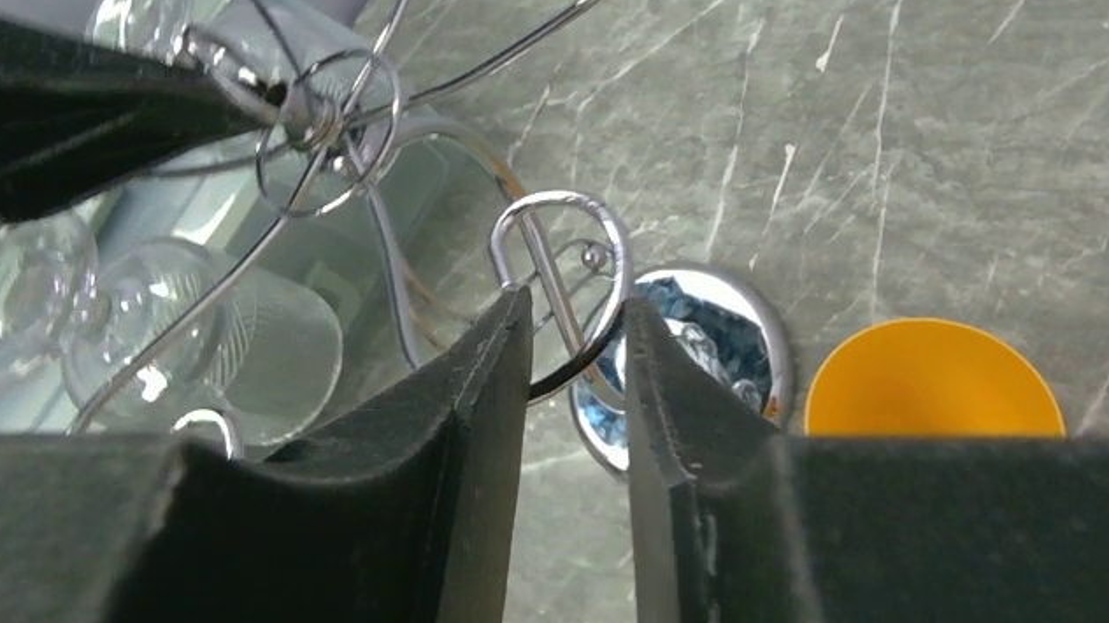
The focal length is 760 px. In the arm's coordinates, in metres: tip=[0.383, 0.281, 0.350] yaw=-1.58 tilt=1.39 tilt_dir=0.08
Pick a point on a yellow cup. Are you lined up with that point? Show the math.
Yellow cup: pixel (923, 376)
Where the gripper would land if lowered vertically: (867, 513)
Offset right in the picture ≈ 0.049 m
Offset up in the picture ≈ 0.037 m
Picture right, in the arm's axes = (cos(yaw), sin(yaw)) = (cos(-1.58), sin(-1.58)) = (-0.009, -1.000)
Picture up, in the arm's axes = (-sin(yaw), cos(yaw)) = (1.000, -0.009)
Move = offset right * picture right + offset up * picture up = 0.049 * (-0.009, -1.000) + 0.037 * (1.000, -0.009) = (0.037, -0.049) m
New position = tip + move = (0.383, 0.281) + (0.037, -0.049) = (0.420, 0.232) m
Distance to move = sqrt(0.037^2 + (-0.049)^2) = 0.061 m
Lined up (within 0.02 m)? 0.061 >= 0.02, so no
